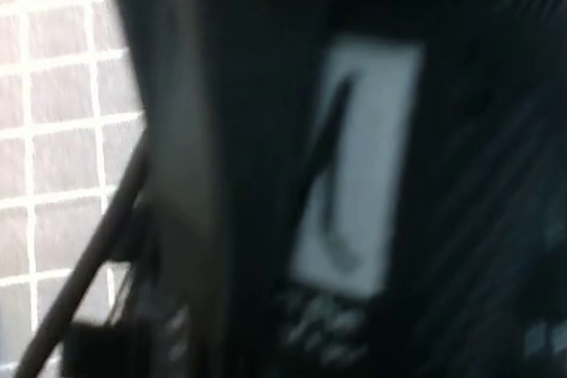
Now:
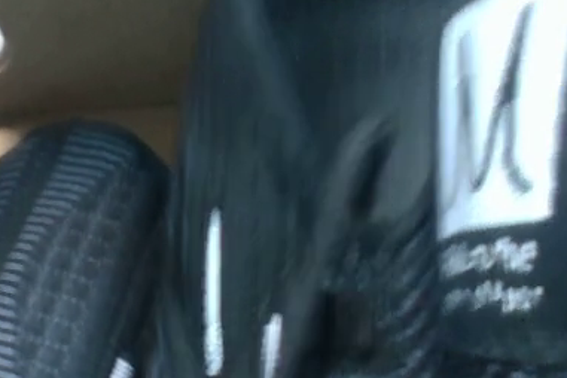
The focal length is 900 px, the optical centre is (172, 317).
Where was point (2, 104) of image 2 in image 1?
out of view
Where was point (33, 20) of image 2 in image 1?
out of view
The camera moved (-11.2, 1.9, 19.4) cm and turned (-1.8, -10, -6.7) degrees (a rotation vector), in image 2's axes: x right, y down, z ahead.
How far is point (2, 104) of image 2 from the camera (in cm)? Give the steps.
In image 1: out of view, so can't triangulate
Depth ~ 27.3 cm
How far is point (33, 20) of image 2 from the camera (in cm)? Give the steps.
In image 1: out of view, so can't triangulate
Depth ~ 24.0 cm
